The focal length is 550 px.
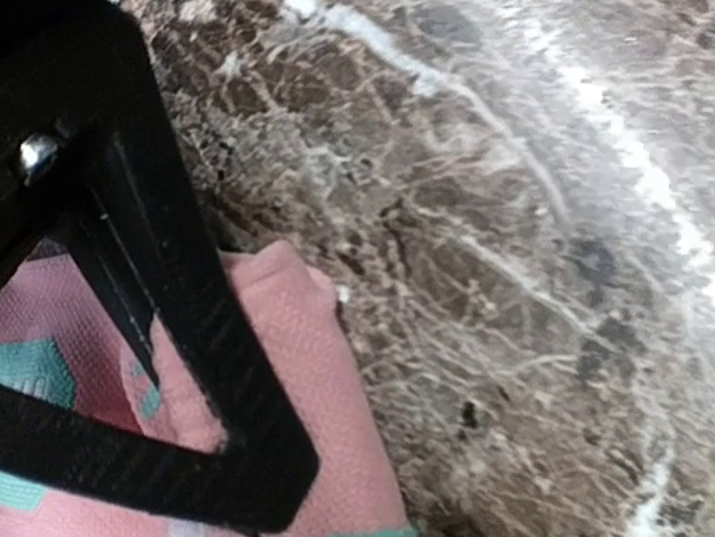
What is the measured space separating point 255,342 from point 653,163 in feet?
0.262

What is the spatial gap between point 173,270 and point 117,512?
6.8cm

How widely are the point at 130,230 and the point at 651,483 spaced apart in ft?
0.344

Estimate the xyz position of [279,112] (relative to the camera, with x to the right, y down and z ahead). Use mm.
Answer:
(-17, -34, 115)

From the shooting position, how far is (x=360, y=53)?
11.0 centimetres

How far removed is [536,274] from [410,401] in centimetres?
3.5

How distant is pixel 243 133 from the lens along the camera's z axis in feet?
0.385

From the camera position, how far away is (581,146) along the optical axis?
0.098 meters

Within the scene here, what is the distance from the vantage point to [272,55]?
0.379ft

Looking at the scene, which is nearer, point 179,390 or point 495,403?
point 179,390

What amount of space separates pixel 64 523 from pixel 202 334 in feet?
0.241

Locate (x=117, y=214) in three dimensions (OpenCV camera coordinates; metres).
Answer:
(-0.034, -0.008, 0.073)

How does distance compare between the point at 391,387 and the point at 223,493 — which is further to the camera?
the point at 391,387

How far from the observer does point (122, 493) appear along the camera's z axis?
0.062 meters

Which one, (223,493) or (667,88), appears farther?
(667,88)

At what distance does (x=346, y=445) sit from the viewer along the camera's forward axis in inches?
3.50

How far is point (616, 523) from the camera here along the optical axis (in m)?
0.095

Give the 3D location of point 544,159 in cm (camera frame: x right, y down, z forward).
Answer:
(3.6, -2.1, 10.0)

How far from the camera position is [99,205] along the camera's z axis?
0.250 feet

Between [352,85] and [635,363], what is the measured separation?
80 mm

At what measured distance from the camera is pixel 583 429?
98mm
